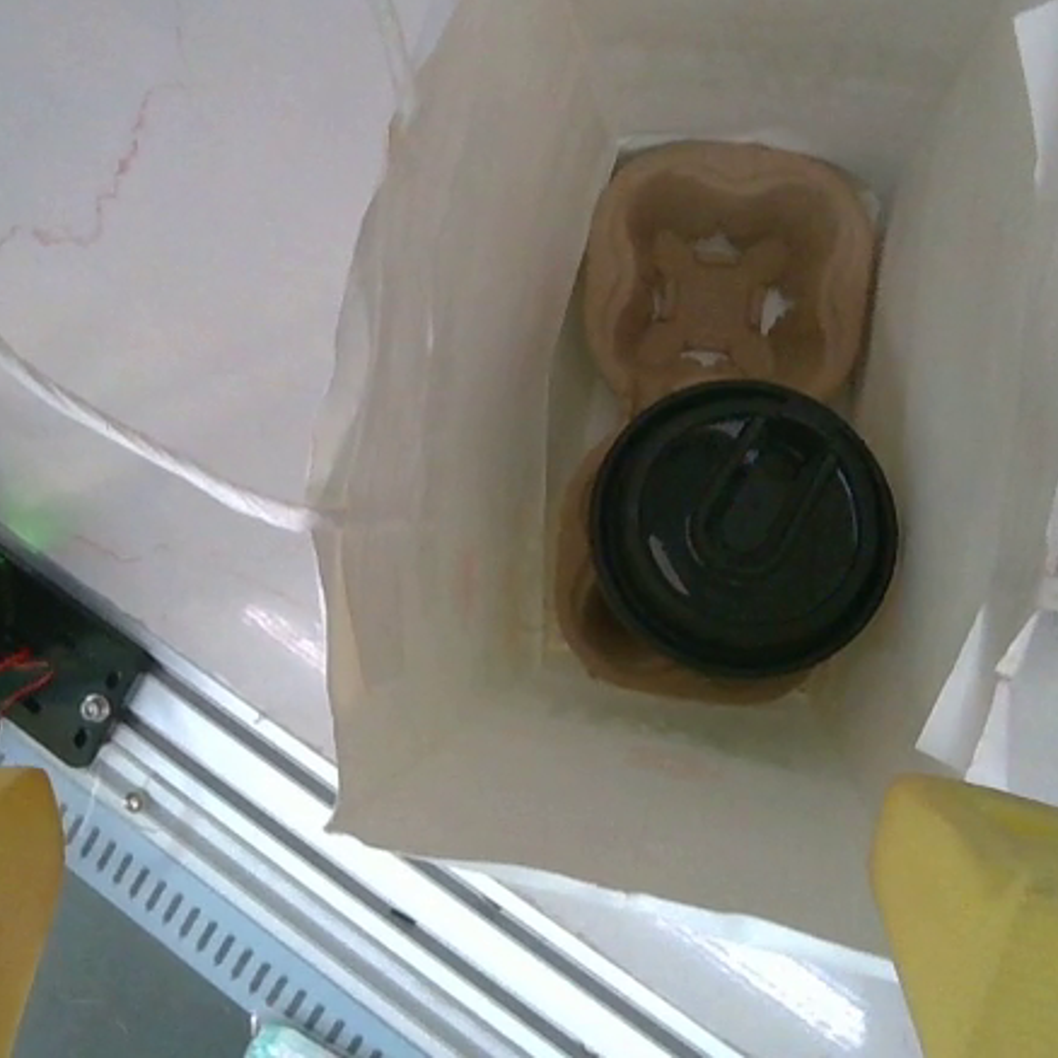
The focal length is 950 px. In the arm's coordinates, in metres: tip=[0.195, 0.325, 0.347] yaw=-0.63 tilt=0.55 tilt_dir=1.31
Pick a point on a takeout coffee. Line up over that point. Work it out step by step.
Takeout coffee: pixel (742, 522)
Where the gripper would land: (603, 619)
Gap right in the picture: about 0.039 m
Gap up in the picture: about 0.028 m
Picture right, in the arm's axes = (cos(yaw), sin(yaw)) = (cos(-0.63), sin(-0.63)) = (0.808, -0.589)
Picture up, in the arm's axes = (-sin(yaw), cos(yaw)) = (0.589, 0.808)
Move = gap right * picture right + gap up * picture up = 0.039 * (0.808, -0.589) + 0.028 * (0.589, 0.808) = (0.048, 0.000) m
New position = tip + move = (0.195, 0.325) + (0.048, 0.000) = (0.243, 0.325) m
Length of the move = sqrt(0.048^2 + 0.000^2) = 0.048 m
Lined up to begin with (within 0.02 m)? 0.048 >= 0.02, so no
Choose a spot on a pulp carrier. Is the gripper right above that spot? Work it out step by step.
Pulp carrier: pixel (725, 262)
Where the gripper would land: (603, 619)
Gap right in the picture: about 0.042 m
Gap up in the picture: about 0.137 m
Picture right, in the arm's axes = (cos(yaw), sin(yaw)) = (cos(-0.63), sin(-0.63)) = (0.808, -0.589)
Picture up, in the arm's axes = (-sin(yaw), cos(yaw)) = (0.589, 0.808)
Move = gap right * picture right + gap up * picture up = 0.042 * (0.808, -0.589) + 0.137 * (0.589, 0.808) = (0.115, 0.086) m
New position = tip + move = (0.195, 0.325) + (0.115, 0.086) = (0.310, 0.411) m
Length of the move = sqrt(0.115^2 + 0.086^2) = 0.144 m
Lined up (within 0.02 m)? 0.144 >= 0.02, so no
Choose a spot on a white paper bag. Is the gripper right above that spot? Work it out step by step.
White paper bag: pixel (484, 262)
Where the gripper would land: (603, 619)
Gap right in the picture: about -0.028 m
Gap up in the picture: about 0.097 m
Picture right, in the arm's axes = (cos(yaw), sin(yaw)) = (cos(-0.63), sin(-0.63)) = (0.808, -0.589)
Picture up, in the arm's axes = (-sin(yaw), cos(yaw)) = (0.589, 0.808)
Move = gap right * picture right + gap up * picture up = -0.028 * (0.808, -0.589) + 0.097 * (0.589, 0.808) = (0.035, 0.095) m
New position = tip + move = (0.195, 0.325) + (0.035, 0.095) = (0.230, 0.420) m
Length of the move = sqrt(0.035^2 + 0.095^2) = 0.101 m
Lined up (within 0.02 m)? 0.101 >= 0.02, so no
